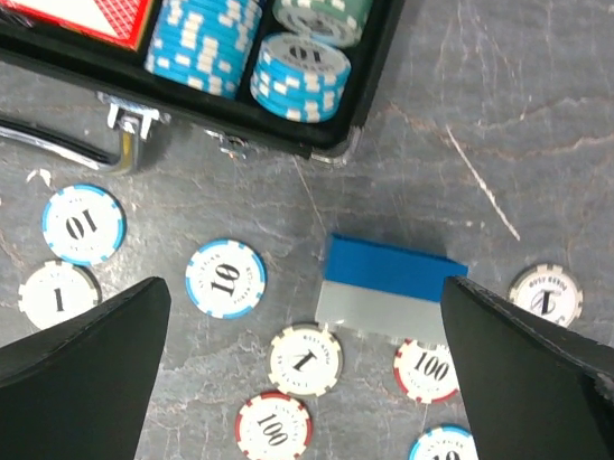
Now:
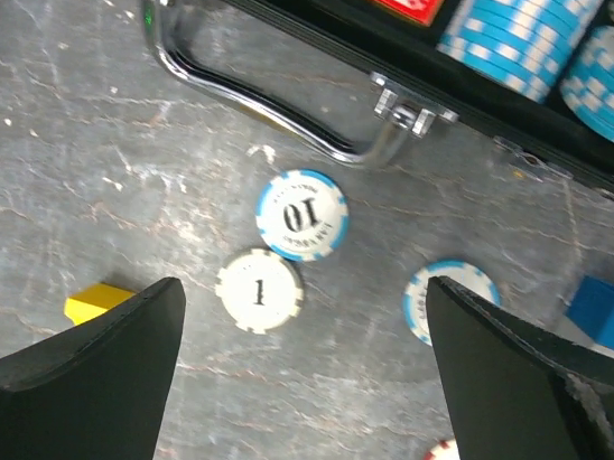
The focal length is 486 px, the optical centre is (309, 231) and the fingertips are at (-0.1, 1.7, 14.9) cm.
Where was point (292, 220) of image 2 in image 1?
[75, 230]
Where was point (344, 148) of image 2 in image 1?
[101, 160]
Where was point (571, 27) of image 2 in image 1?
[231, 36]
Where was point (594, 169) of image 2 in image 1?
[284, 141]
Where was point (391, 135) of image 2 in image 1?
[131, 142]
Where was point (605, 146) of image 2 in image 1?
[281, 121]
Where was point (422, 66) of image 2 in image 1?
[131, 81]
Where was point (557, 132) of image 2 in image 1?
[243, 116]
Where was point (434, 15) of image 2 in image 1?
[139, 41]
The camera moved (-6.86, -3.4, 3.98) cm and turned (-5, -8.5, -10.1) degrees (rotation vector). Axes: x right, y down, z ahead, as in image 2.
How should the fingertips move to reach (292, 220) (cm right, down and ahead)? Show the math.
Same point in image 1: (75, 230)
Lens distortion: small
With the camera's turn undone = (75, 230) rotated by (5, 8.5, 10.1) degrees = (164, 156)
Disparity in x = 164 − 292 = -128 px
Pixels from centre = 164 − 309 = -145 px
Depth = (focal length × move right − pixels from centre × move ahead) / disparity = (486 × (-6.86) − (-145) × 3.98) / (-128) = (-3333.96 − (-577.1)) / (-128) = -2756.86 / (-128) = 21.5 cm
Right of the camera = (x − centre x) × depth / focal length = (292 − 309) × 21.5 / 486 = -0.8 cm
Down from the camera = (y − centre y) × depth / focal length = (220 − 231) × 21.5 / 486 = -0.5 cm
From the fingertips = (right, down, depth) − fingertips = (-0.8, -0.5, 21.5) − (-0.1, 1.7, 14.9) = (-0.7, -2.2, 6.6) cm
If I closed now, would that point be between the fingertips? no
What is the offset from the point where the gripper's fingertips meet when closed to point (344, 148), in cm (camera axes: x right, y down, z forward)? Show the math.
Same point in image 1: (101, 160)
Lens distortion: small
With the camera's turn undone = (101, 160) rotated by (5, 8.5, 10.1) degrees = (197, 92)
Disparity in x = 197 − 344 = -147 px
Pixels from centre = 197 − 309 = -112 px
Depth = (focal length × move right − pixels from centre × move ahead) / disparity = (486 × (-6.86) − (-112) × 3.98) / (-147) = (-3333.96 − (-445.76)) / (-147) = -2888.2 / (-147) = 19.6 cm
Right of the camera = (x − centre x) × depth / focal length = (344 − 309) × 19.6 / 486 = 1.4 cm
Down from the camera = (y − centre y) × depth / focal length = (148 − 231) × 19.6 / 486 = -3.3 cm
From the fingertips = (right, down, depth) − fingertips = (1.4, -3.3, 19.6) − (-0.1, 1.7, 14.9) = (1.5, -5.0, 4.7) cm
If I closed now, would that point be between the fingertips? no
